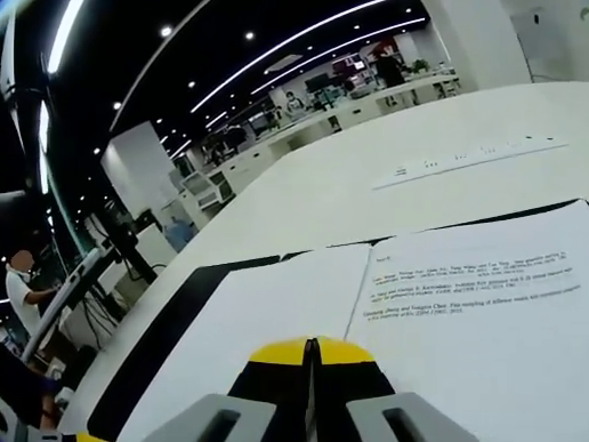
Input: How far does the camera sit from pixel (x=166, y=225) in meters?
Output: Approximately 3.873 metres
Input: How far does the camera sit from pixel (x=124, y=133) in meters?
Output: Approximately 3.621 metres
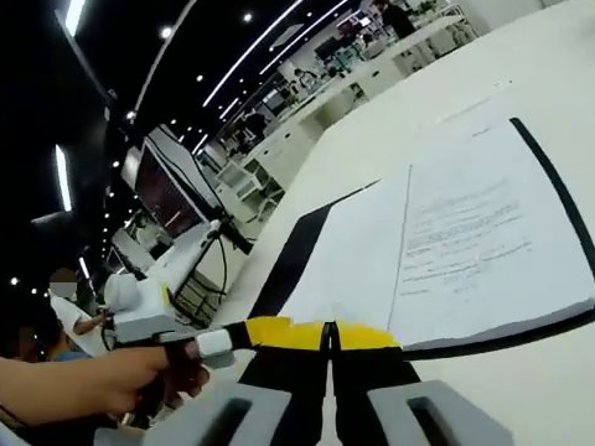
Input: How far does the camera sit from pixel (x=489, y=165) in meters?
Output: Approximately 0.251 metres
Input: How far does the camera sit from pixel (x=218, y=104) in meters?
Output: Approximately 5.496 metres
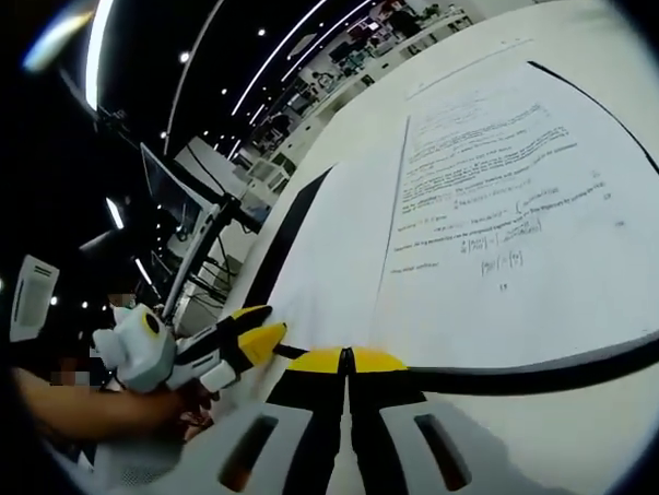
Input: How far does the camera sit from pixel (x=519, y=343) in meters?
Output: Approximately 0.057 metres
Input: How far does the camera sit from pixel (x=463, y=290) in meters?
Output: Approximately 0.090 metres
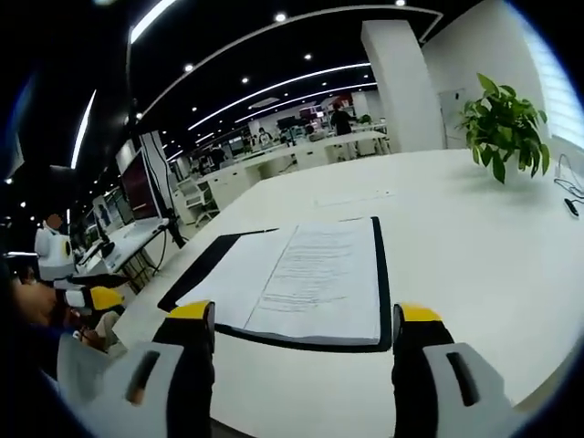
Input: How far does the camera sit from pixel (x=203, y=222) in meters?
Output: Approximately 3.144 metres
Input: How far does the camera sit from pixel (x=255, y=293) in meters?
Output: Approximately 0.309 metres
